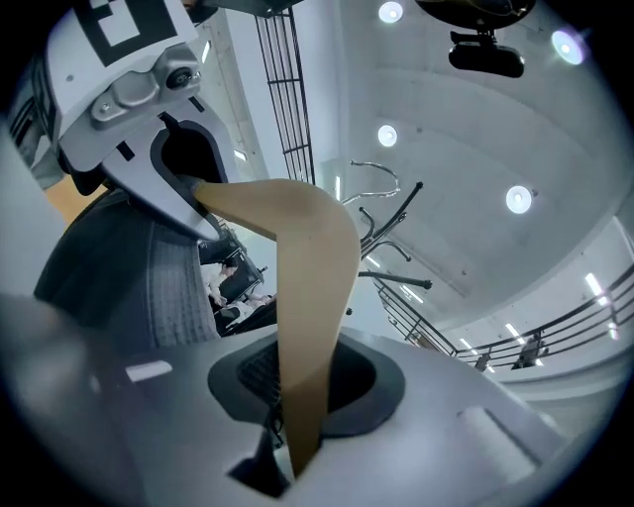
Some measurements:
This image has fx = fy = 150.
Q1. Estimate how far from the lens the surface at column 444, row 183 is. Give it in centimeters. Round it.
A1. Roughly 310 cm.

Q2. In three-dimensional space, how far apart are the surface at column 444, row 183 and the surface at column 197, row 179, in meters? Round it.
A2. Roughly 5.00 m.

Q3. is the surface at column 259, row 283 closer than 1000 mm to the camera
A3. No.

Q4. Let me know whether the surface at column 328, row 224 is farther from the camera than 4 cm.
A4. Yes.

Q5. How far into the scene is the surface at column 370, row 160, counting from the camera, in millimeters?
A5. Roughly 4126 mm.

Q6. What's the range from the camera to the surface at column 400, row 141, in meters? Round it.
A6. Roughly 3.19 m.

